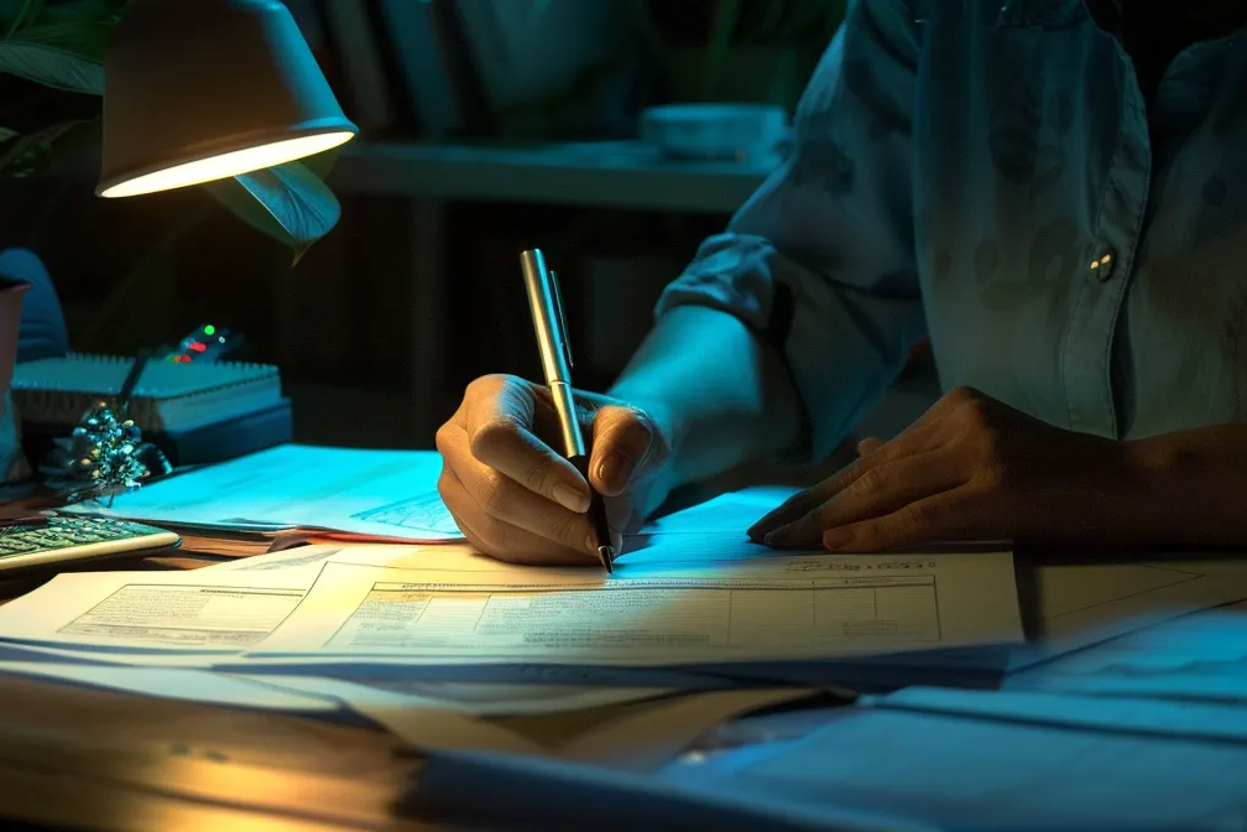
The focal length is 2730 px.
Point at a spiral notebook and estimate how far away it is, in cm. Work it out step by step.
Position in the image: (147, 398)
Edges: (10, 389), (276, 391)
Apparent span = √((276 - 10)² + (391 - 389)²) = 266 px
True span ≈ 12.7 cm
Distance = focal length × true span / apparent span = 2730 × 12.7 / 266 = 130.3 cm
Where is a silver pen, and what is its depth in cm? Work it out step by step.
Position in the image: (563, 384)
Edges: (532, 249), (606, 571)
Apparent span = √((606 - 532)² + (571 - 249)²) = 330 px
True span ≈ 13.1 cm
Distance = focal length × true span / apparent span = 2730 × 13.1 / 330 = 108.4 cm
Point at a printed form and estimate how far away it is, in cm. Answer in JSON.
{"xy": [514, 608], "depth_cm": 94.4}
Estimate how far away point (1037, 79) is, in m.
1.282
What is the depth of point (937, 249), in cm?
132.7
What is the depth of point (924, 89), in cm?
132.1
